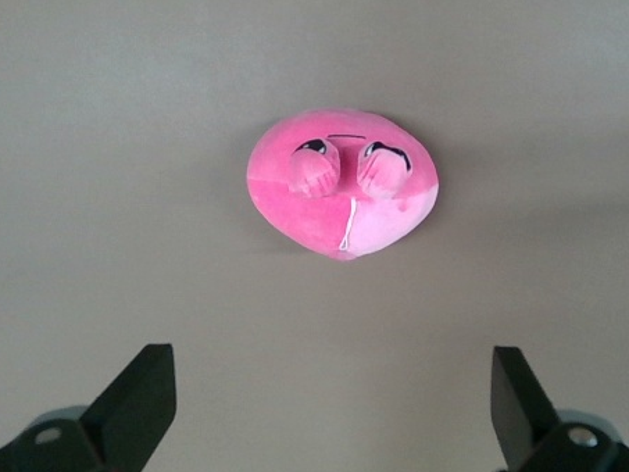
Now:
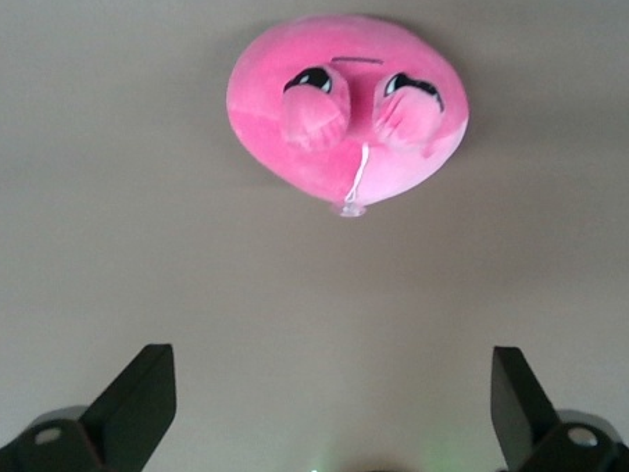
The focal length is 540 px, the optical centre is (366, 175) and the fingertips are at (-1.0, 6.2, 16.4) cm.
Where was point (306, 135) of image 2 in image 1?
[306, 183]
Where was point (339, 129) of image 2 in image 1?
[331, 181]
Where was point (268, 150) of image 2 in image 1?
[278, 210]
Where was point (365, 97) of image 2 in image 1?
[352, 162]
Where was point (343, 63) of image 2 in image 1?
[336, 138]
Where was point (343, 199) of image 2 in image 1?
[338, 248]
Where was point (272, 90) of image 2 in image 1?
[282, 161]
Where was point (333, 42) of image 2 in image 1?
[329, 124]
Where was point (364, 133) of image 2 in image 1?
[352, 190]
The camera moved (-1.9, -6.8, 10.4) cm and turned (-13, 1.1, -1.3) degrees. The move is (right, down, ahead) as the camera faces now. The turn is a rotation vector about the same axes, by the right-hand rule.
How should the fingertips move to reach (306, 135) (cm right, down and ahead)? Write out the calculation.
Match in image 1: (306, 183)
Lens distortion: small
Without the rotation = (306, 183) rotated by (13, -1.1, 1.3) degrees = (295, 57)
Disparity in y = 57 - 135 = -78 px
Pixels from centre = 57 - 175 = -118 px
Depth = (focal length * move down - pixels from centre * move ahead) / disparity = (540 * (-6.8) - (-118) * 10.4) / (-78) = (-3672 - (-1227.2)) / (-78) = -2444.8 / (-78) = 31.3 cm
Right of the camera = (x - centre x) * depth / focal length = (306 - 366) * 31.3 / 540 = -3.5 cm
Down from the camera = (y - centre y) * depth / focal length = (135 - 175) * 31.3 / 540 = -2.3 cm
From the fingertips = (right, down, depth) - fingertips = (-3.5, -2.3, 31.3) - (-1.0, 6.2, 16.4) = (-2.5, -8.5, 14.9) cm
Between the fingers? no
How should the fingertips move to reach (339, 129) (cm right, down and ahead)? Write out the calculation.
Match in image 1: (331, 181)
Lens distortion: small
Without the rotation = (331, 181) rotated by (13, -1.1, 1.3) degrees = (321, 56)
Disparity in y = 56 - 129 = -73 px
Pixels from centre = 56 - 175 = -119 px
Depth = (focal length * move down - pixels from centre * move ahead) / disparity = (540 * (-6.8) - (-119) * 10.4) / (-73) = (-3672 - (-1237.6)) / (-73) = -2434.4 / (-73) = 33.3 cm
Right of the camera = (x - centre x) * depth / focal length = (339 - 366) * 33.3 / 540 = -1.7 cm
Down from the camera = (y - centre y) * depth / focal length = (129 - 175) * 33.3 / 540 = -2.8 cm
From the fingertips = (right, down, depth) - fingertips = (-1.7, -2.8, 33.3) - (-1.0, 6.2, 16.4) = (-0.7, -9.0, 16.9) cm
Between the fingers? no
